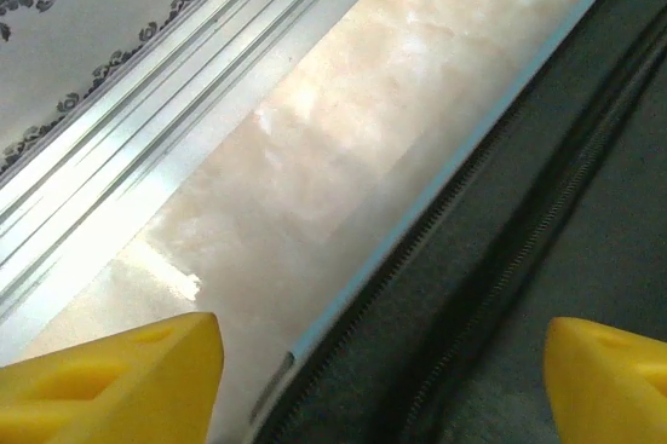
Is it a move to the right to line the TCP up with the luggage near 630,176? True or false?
True
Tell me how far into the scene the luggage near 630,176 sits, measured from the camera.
17.8 cm
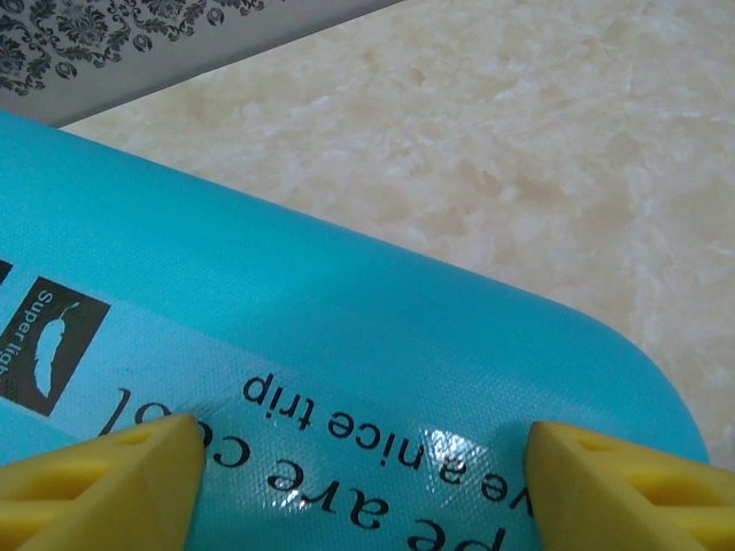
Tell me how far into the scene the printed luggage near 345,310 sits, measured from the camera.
10.8 cm
